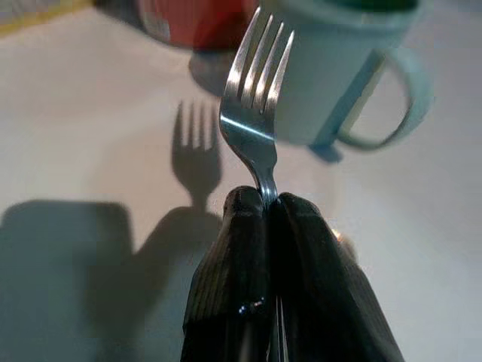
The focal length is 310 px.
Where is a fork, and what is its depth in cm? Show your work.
Position in the image: (253, 83)
Endpoints: (221, 104), (274, 110)
Size in the image = √((274 - 221)² + (110 - 104)²) = 53 px
Physical size ≈ 2.1 cm
Depth = focal length · physical size / size in the image = 310 · 2.1 / 53 = 12.3 cm
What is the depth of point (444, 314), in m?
0.150
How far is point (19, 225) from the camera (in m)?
0.150
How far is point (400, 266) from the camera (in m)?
0.163
